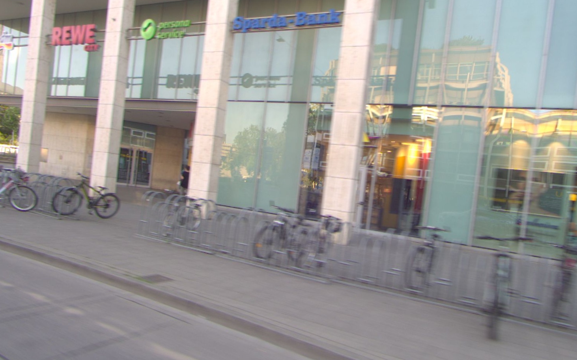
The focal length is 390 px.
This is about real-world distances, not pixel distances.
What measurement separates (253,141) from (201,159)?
3474mm

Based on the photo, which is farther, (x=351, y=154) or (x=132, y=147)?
(x=132, y=147)

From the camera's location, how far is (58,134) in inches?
1086

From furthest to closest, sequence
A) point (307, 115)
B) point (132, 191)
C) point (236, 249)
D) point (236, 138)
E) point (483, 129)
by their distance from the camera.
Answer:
point (132, 191)
point (236, 138)
point (307, 115)
point (483, 129)
point (236, 249)

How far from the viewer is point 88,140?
26480 millimetres

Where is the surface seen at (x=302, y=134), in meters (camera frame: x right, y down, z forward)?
(0.59, -1.71, 15.53)

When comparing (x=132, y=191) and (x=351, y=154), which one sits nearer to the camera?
(x=351, y=154)

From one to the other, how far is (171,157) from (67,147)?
6571 mm

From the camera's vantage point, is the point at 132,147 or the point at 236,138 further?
the point at 132,147

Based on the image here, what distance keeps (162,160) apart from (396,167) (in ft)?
56.0

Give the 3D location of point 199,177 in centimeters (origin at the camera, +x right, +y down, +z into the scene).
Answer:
(-300, -6, 1357)

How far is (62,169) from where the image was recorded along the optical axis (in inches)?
1074

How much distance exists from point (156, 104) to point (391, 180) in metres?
11.9

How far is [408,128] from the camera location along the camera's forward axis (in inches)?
638

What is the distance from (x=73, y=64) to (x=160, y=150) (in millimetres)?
6946

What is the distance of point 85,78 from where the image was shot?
72.4ft

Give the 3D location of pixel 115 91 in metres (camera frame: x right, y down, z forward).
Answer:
(-6.55, -3.22, 15.69)

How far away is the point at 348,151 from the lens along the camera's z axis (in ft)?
36.0

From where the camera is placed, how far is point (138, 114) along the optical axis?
72.8 feet

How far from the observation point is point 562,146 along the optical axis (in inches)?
1750

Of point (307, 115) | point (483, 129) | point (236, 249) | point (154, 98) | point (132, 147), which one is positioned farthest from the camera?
point (132, 147)

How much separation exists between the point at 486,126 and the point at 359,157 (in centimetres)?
473

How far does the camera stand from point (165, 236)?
9.29m
